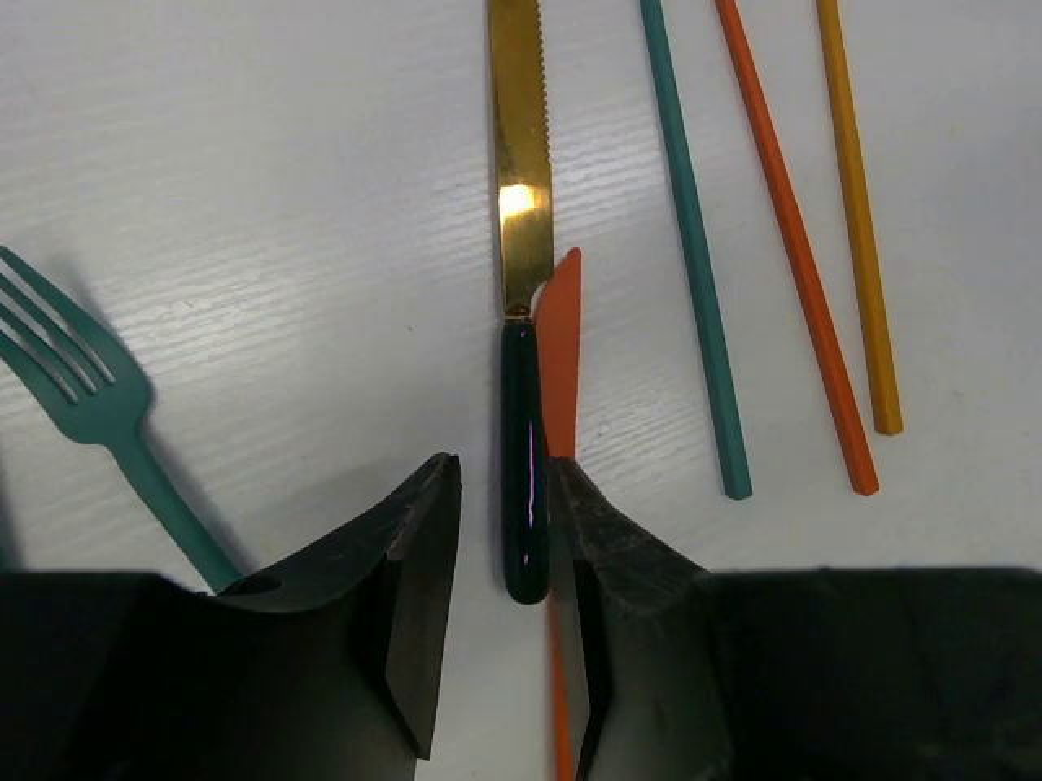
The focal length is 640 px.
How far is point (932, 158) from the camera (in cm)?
21.6
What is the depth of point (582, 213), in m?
0.186
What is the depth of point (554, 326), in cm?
18.6
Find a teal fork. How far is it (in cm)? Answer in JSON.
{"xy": [82, 375], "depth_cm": 15.4}
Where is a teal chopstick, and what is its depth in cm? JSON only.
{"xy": [681, 174], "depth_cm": 19.0}
